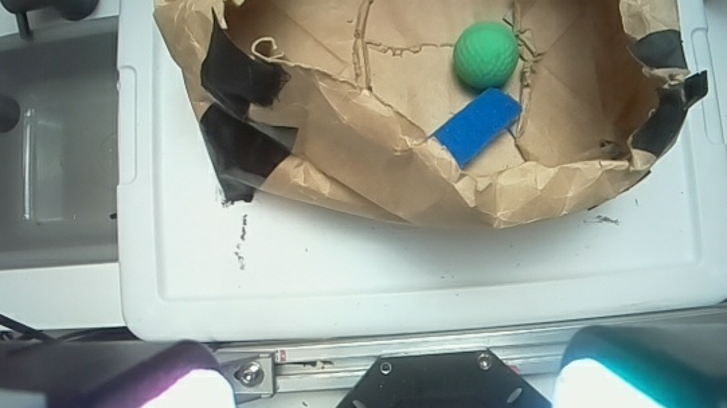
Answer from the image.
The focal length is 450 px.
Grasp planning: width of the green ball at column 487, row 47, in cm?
I'd put it at 3.9 centimeters.

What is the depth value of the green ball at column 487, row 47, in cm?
It's 26.3 centimeters away.

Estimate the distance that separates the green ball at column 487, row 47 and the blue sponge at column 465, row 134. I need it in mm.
The distance is about 53 millimeters.

